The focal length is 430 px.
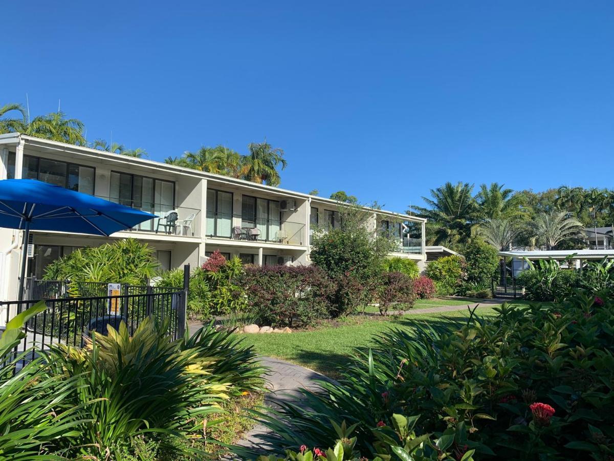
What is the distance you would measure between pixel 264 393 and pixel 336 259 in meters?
9.66

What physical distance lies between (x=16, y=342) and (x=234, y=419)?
227 cm

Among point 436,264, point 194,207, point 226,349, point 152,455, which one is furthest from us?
point 436,264

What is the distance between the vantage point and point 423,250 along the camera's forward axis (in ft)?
107

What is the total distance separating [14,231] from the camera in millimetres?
13352

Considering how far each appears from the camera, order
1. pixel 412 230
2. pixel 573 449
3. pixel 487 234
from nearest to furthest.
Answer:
1. pixel 573 449
2. pixel 487 234
3. pixel 412 230

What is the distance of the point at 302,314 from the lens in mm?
11805

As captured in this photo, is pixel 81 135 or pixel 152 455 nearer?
pixel 152 455

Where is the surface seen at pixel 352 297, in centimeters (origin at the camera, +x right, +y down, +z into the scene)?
(142, 208, 1316)

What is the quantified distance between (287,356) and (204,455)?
16.0 ft

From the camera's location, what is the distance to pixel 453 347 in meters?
2.72

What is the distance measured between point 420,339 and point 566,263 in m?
33.8

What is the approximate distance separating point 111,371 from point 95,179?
1546cm

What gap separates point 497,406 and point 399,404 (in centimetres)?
55

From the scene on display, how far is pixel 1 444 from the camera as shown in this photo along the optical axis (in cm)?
253

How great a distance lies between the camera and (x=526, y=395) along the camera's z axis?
6.92 feet

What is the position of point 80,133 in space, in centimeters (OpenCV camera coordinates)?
(-1433, -612, 2686)

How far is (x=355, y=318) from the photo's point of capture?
13750mm

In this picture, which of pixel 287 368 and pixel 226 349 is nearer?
pixel 226 349

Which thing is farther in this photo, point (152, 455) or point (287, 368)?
point (287, 368)

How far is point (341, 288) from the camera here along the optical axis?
43.0ft

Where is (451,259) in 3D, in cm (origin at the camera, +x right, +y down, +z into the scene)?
(889, 178, 2616)

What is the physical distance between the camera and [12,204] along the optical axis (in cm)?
654
